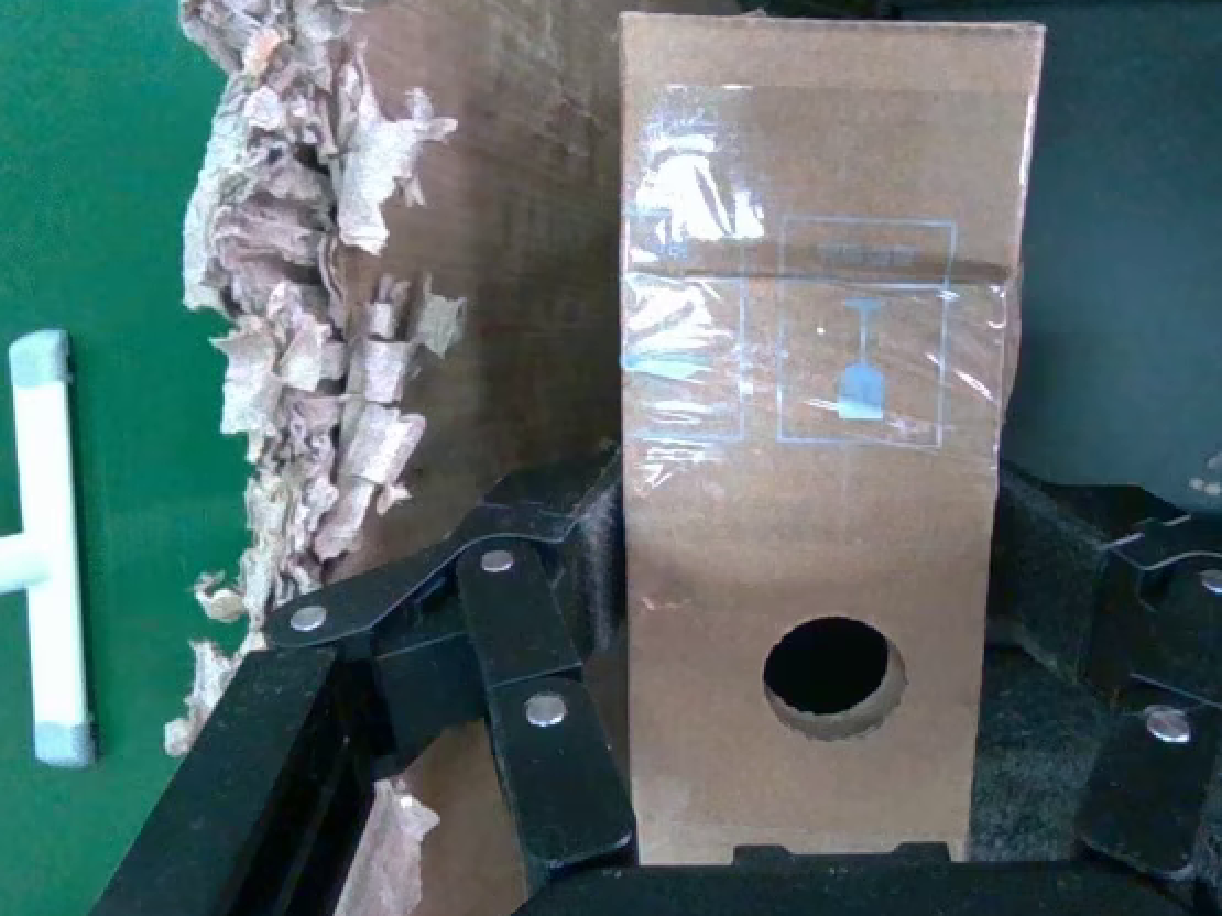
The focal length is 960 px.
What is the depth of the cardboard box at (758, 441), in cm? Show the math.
True span ~ 5.5 cm
Edges: (623, 438), (997, 448)
Span in the image = sqrt((997 - 623)**2 + (448 - 438)**2) = 374 px
Distance from the camera = focal length * true span / span in the image = 960 * 5.5 / 374 = 14.1 cm
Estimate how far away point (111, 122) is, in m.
0.340
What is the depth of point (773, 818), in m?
0.148
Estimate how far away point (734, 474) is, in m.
0.141
